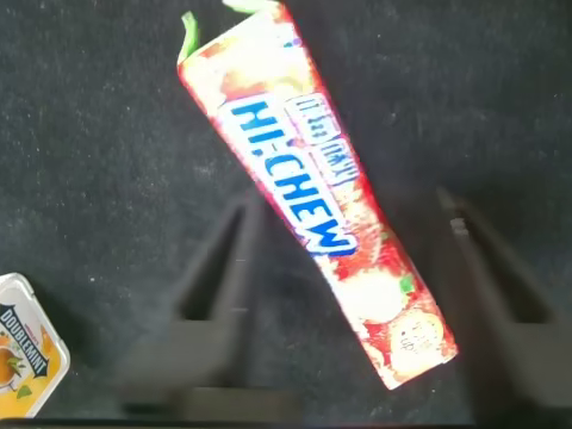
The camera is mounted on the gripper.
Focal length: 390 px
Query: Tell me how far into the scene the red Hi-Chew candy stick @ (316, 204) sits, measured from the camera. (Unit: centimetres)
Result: 10.4 centimetres
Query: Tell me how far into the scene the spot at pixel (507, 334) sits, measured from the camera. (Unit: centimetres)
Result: 7.4 centimetres
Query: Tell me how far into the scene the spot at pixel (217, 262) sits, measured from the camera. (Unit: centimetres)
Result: 9.1 centimetres
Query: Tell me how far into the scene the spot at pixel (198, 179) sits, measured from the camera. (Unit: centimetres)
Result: 12.0 centimetres
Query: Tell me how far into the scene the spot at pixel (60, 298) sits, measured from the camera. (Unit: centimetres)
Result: 13.6 centimetres
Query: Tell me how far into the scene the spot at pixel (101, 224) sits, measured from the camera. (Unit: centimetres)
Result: 12.6 centimetres
